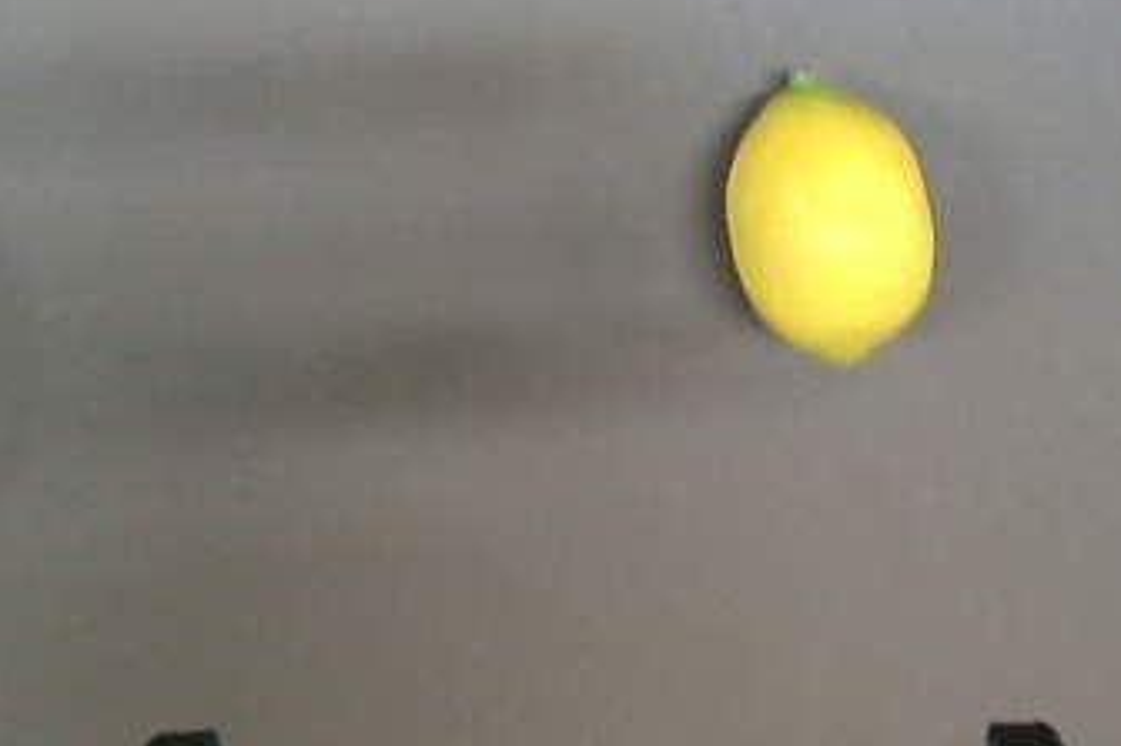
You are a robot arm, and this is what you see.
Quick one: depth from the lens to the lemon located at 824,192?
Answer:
The lemon located at 824,192 sits about 0.389 m away.
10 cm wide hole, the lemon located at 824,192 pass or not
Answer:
yep
